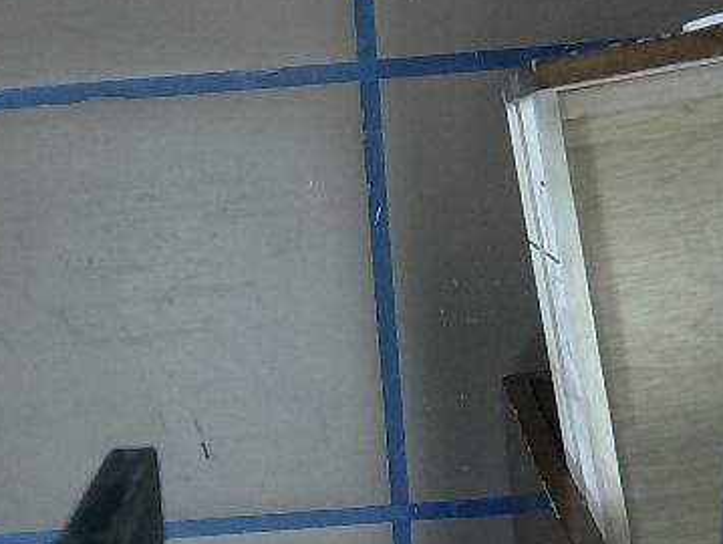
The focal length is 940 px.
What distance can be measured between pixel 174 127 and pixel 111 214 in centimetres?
5.6

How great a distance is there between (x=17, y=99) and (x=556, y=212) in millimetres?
294

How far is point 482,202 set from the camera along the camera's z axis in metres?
0.48

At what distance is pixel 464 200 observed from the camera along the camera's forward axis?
0.48 metres

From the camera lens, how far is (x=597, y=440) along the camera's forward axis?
0.33 meters

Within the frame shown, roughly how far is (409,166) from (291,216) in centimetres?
6.6

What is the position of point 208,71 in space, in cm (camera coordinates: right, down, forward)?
(-7.6, -10.0, 46.7)

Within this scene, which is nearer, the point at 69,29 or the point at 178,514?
the point at 69,29

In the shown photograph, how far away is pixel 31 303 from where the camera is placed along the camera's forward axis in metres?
0.49

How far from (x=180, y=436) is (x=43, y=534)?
0.314 feet

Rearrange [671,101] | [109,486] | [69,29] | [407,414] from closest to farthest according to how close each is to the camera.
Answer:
1. [109,486]
2. [671,101]
3. [69,29]
4. [407,414]

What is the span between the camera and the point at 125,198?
0.48 metres

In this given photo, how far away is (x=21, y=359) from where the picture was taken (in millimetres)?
501

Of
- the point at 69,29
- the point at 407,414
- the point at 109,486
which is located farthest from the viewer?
the point at 407,414

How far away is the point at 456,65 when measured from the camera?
0.47 metres

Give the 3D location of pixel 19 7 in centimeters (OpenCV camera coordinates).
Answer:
(-16.9, -13.1, 46.1)

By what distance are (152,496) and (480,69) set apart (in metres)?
0.36

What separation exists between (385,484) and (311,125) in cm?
19.6

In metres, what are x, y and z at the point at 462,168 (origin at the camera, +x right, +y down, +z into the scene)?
(0.051, -0.053, 0.476)

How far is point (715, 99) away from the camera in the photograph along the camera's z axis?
35.3 cm

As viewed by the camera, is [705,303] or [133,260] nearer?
[705,303]

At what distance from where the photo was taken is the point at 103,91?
1.542ft

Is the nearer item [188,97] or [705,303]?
[705,303]
